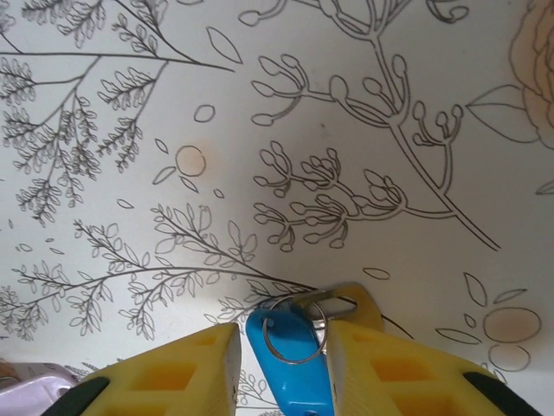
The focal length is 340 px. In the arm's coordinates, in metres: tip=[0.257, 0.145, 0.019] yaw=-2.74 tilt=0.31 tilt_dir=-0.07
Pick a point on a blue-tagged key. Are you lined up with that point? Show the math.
Blue-tagged key: at (290, 341)
Going straight down, the gripper lands at: (287, 328)
Offset right in the picture ≈ 0.000 m
Offset up in the picture ≈ -0.004 m
Picture right, in the arm's axes = (cos(yaw), sin(yaw)) = (cos(-2.74), sin(-2.74)) = (-0.920, -0.391)
Picture up, in the arm's axes = (-sin(yaw), cos(yaw)) = (0.391, -0.920)
Move = offset right × picture right + offset up × picture up = 0.000 × (-0.920, -0.391) + (-0.004) × (0.391, -0.920) = (-0.002, 0.004) m
New position = tip + move = (0.257, 0.145) + (-0.002, 0.004) = (0.255, 0.149) m
Length of the move = √((-0.002)² + 0.004²) = 0.004 m
Lined up (within 0.02 m)? 0.004 < 0.02, so yes
